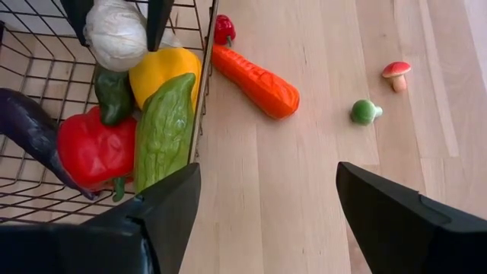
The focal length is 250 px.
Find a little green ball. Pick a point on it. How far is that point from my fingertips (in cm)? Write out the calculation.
Where the fingertips would meet: pixel (265, 179), depth ≈ 10.9 cm
Little green ball: pixel (365, 112), depth ≈ 27.4 cm
Ahead = object depth - fingertip depth = 27.4 - 10.9 = 16.5 cm
Right of the fingertips ≈ 12.9 cm
Down from the fingertips ≈ -4.7 cm
Distance = √(ahead² + right² + down²) = √(16.5² + 12.9² + (-4.7)²) = 21.5 cm
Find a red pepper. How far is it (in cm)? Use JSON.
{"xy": [96, 148], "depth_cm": 22.1}
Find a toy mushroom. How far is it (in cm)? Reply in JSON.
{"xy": [396, 74], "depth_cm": 28.7}
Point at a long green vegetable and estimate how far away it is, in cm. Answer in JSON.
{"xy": [164, 130], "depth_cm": 20.7}
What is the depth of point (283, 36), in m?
0.323
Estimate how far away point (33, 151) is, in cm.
27.1
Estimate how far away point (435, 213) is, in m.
0.062
